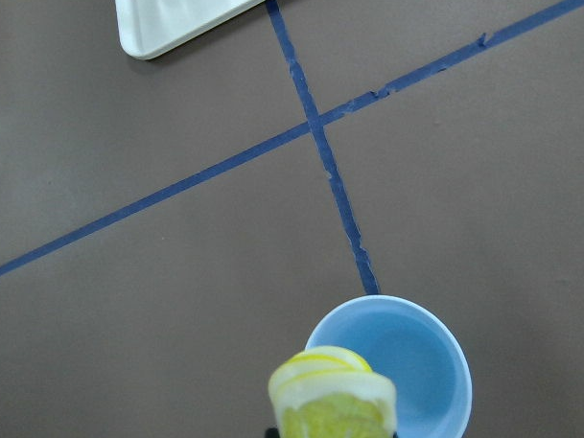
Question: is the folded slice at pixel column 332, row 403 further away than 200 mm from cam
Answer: nope

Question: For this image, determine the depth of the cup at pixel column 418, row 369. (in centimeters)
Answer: Somewhere near 26.6 cm.

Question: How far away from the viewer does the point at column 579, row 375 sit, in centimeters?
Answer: Close to 24.4 cm.

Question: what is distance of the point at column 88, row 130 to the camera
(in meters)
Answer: 0.430 m.

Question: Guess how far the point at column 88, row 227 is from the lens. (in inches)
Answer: I'd estimate 15.8 in.

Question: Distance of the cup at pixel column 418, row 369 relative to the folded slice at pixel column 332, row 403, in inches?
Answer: Looks like 6.1 in.

